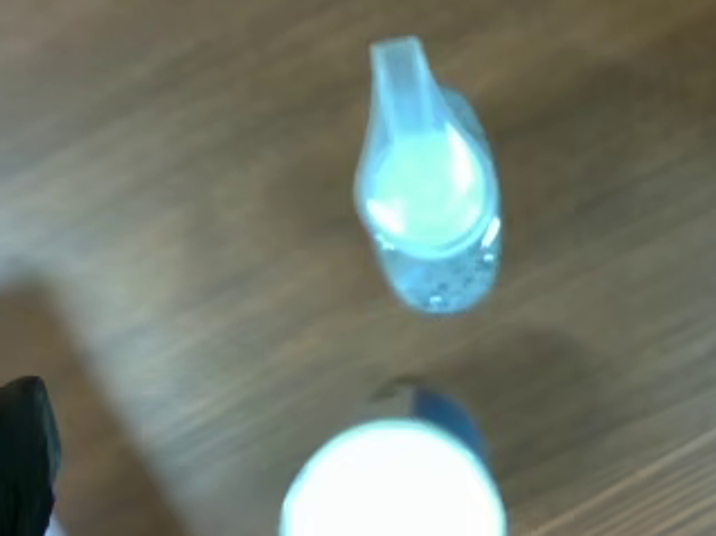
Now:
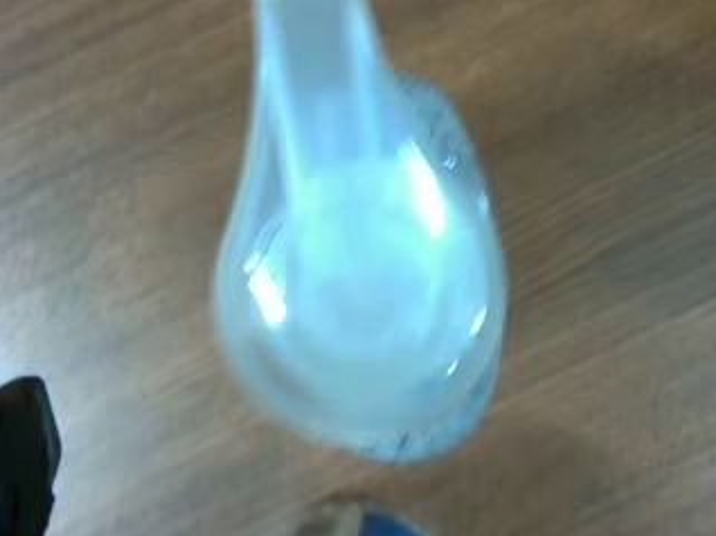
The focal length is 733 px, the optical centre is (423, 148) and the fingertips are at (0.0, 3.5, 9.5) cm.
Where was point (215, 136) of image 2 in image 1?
[301, 131]
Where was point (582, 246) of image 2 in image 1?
[564, 203]
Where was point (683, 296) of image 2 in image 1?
[640, 235]
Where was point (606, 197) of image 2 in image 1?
[581, 167]
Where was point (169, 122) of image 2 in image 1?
[269, 123]
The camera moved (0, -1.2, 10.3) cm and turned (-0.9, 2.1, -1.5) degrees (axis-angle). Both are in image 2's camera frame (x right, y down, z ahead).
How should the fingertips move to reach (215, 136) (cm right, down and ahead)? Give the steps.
Match in image 1: (301, 131)
Lens distortion: small
Without the rotation = (301, 131) rotated by (0.9, -2.1, 1.5) degrees = (274, 116)
Disparity in x = 274 - 215 = 59 px
Pixels from centre = 274 - 423 = -149 px
Depth = (focal length * move right - pixels from centre * move ahead) / disparity = (733 * 0 - (-149) * 10.3) / 59 = (0 - (-1534.7)) / 59 = 1534.7 / 59 = 26.0 cm
Right of the camera = (x - centre x) * depth / focal length = (215 - 423) * 26.0 / 733 = -7.4 cm
Down from the camera = (y - centre y) * depth / focal length = (136 - 148) * 26.0 / 733 = -0.4 cm
From the fingertips = (right, down, depth) - fingertips = (-7.4, -0.4, 26.0) - (0.0, 3.5, 9.5) = (-7.4, -3.9, 16.5) cm
Between the fingers? no
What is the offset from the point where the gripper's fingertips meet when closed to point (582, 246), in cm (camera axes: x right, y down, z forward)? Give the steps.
Match in image 1: (564, 203)
Lens distortion: small
Without the rotation = (564, 203) rotated by (0.9, -2.1, 1.5) degrees = (535, 194)
Disparity in y = 194 - 246 = -52 px
Pixels from centre = 194 - 148 = 46 px
Depth = (focal length * move down - pixels from centre * move ahead) / disparity = (733 * (-1.2) - 46 * 10.3) / (-52) = (-879.6 - 473.8) / (-52) = -1353.4 / (-52) = 26.0 cm
Right of the camera = (x - centre x) * depth / focal length = (582 - 423) * 26.0 / 733 = 5.6 cm
Down from the camera = (y - centre y) * depth / focal length = (246 - 148) * 26.0 / 733 = 3.5 cm
From the fingertips = (right, down, depth) - fingertips = (5.6, 3.5, 26.0) - (0.0, 3.5, 9.5) = (5.6, 0.0, 16.5) cm
Between the fingers? no
